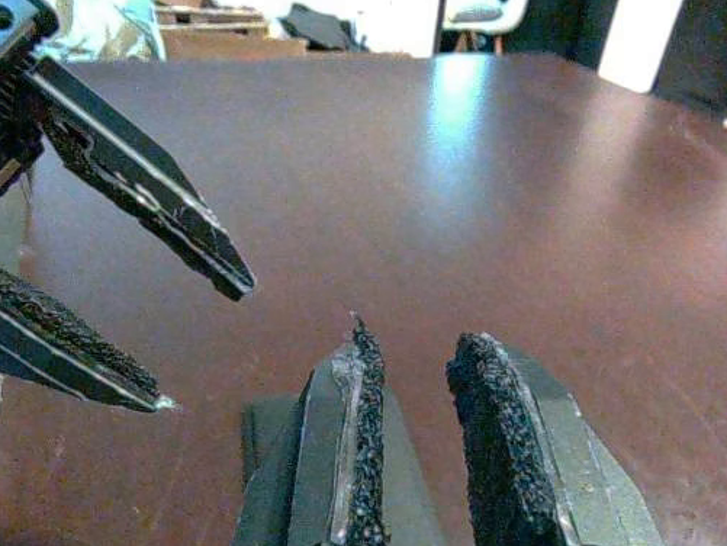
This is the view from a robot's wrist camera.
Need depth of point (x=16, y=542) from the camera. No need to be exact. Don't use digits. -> Seventeen centimetres
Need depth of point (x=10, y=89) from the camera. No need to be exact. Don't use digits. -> Fifteen centimetres
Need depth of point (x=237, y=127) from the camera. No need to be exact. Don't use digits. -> Fifty-two centimetres
